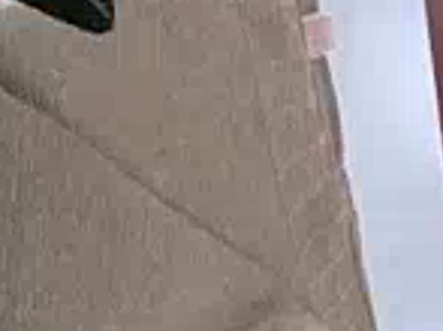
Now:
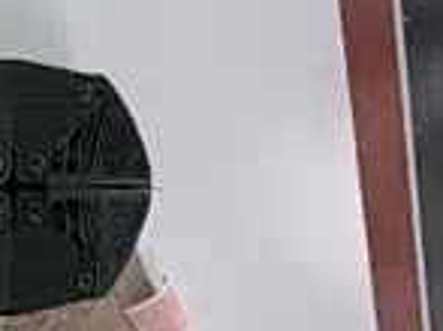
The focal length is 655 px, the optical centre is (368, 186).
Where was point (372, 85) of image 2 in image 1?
out of view
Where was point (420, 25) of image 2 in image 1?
out of view
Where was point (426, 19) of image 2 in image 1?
out of view
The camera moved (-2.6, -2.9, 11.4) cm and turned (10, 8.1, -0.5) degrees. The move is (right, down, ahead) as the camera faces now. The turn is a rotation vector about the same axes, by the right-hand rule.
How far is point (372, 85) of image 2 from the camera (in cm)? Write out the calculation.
In image 1: out of view, so can't triangulate
Estimated depth: about 265.5 cm
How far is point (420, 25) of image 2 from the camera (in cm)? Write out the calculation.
In image 1: out of view, so can't triangulate
Estimated depth: about 324.7 cm
